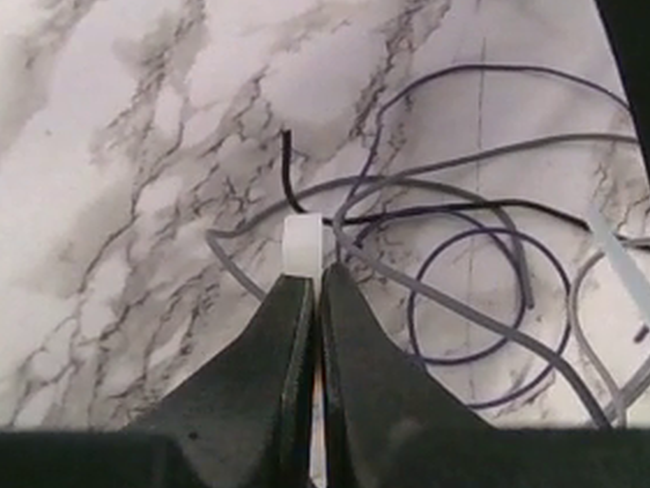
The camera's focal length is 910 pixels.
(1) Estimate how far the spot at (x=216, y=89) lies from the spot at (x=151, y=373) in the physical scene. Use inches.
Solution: Estimated: 5.3in.
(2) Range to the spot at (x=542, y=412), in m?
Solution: About 0.298m from the camera.
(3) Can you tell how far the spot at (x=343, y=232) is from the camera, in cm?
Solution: Its depth is about 34.0cm.
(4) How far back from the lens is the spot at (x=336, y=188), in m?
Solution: It's 0.352m away.
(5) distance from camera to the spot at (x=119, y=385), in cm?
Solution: 30.5cm, roughly.
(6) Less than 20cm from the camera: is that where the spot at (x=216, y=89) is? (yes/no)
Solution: no
